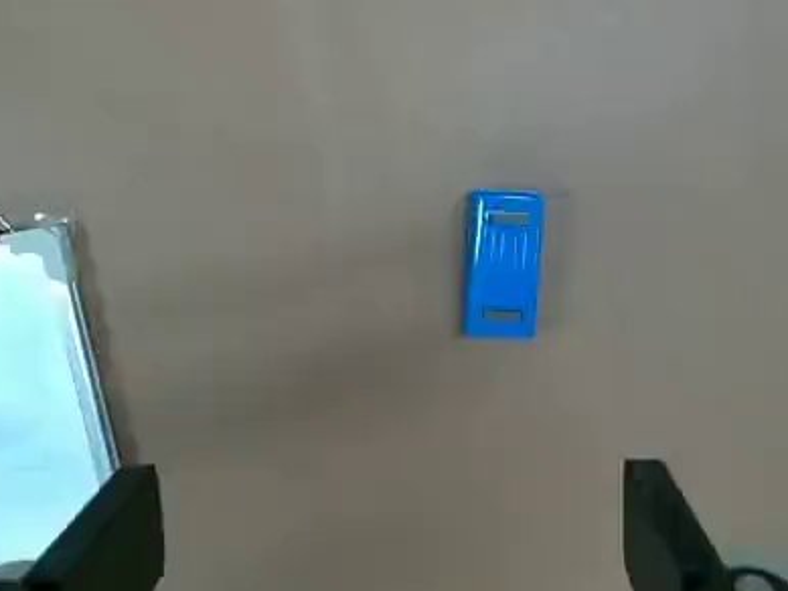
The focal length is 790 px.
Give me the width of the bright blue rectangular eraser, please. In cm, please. 5.3 cm or so.
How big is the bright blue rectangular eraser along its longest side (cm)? Around 10.5 cm long.
